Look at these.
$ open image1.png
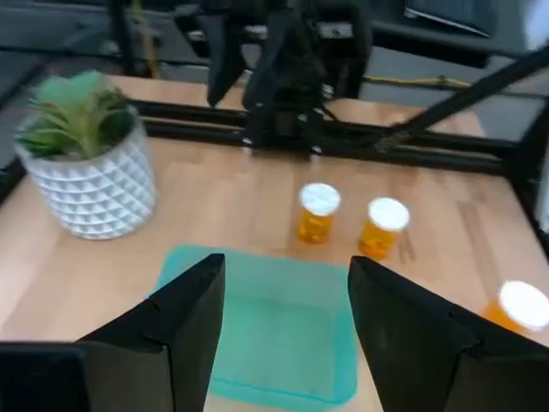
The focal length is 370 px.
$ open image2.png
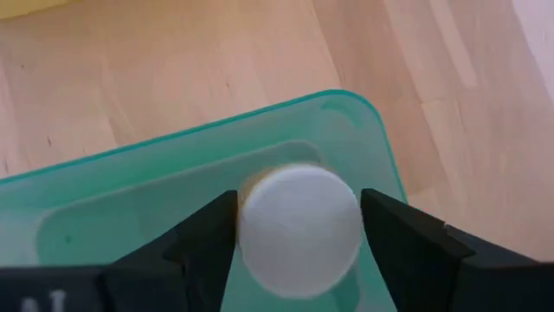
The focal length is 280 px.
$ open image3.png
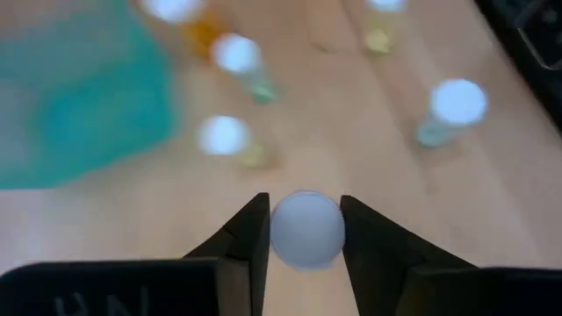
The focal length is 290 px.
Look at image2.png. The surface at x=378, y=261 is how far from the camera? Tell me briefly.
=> 0.088 meters from the camera.
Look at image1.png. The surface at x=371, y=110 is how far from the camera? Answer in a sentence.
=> Its depth is about 0.693 meters.
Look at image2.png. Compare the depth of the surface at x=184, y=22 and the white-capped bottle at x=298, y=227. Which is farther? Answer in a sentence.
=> The surface at x=184, y=22 is further.
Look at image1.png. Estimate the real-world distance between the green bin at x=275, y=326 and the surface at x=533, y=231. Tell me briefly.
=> Looks like 0.385 meters.
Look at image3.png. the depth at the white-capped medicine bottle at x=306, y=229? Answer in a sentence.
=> The camera is 0.095 meters from the white-capped medicine bottle at x=306, y=229.
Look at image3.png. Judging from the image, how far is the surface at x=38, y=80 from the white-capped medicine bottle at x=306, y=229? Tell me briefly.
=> About 0.351 meters apart.
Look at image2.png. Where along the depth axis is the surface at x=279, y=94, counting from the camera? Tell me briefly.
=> Estimated at 0.173 meters.
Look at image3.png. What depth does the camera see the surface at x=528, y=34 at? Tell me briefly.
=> Somewhere near 0.205 meters.
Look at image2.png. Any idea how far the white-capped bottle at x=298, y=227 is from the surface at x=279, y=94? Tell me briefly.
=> Somewhere around 0.101 meters.
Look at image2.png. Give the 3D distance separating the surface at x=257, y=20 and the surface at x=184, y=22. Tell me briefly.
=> Looks like 0.045 meters.
